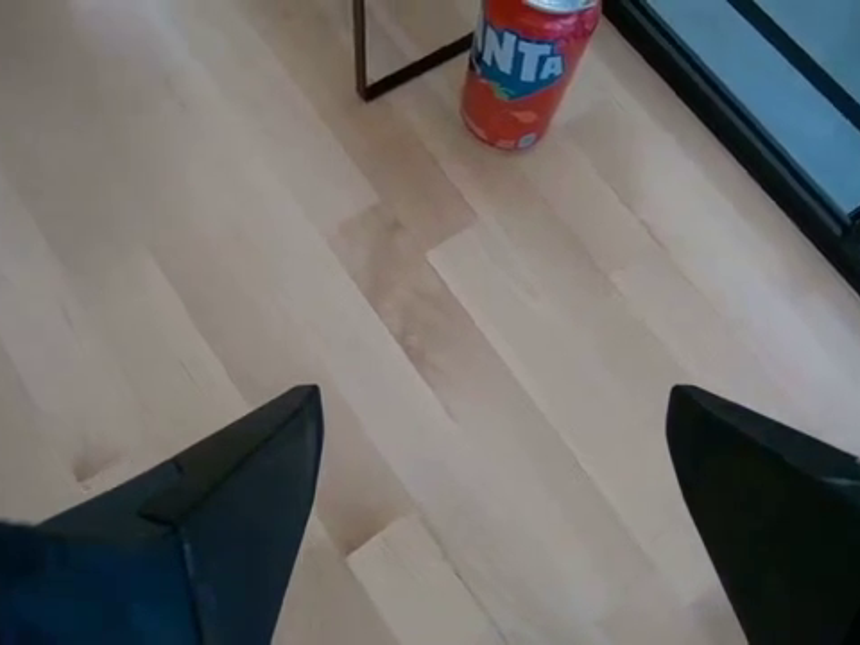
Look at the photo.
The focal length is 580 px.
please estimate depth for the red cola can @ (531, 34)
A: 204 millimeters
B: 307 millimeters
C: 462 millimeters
B: 307 millimeters
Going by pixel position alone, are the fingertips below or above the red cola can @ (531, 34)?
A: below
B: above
A: below
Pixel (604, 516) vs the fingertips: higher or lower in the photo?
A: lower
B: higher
A: lower
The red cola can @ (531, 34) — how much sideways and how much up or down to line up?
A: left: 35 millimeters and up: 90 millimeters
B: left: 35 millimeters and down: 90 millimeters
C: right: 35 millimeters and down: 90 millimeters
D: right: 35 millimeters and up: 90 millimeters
D: right: 35 millimeters and up: 90 millimeters
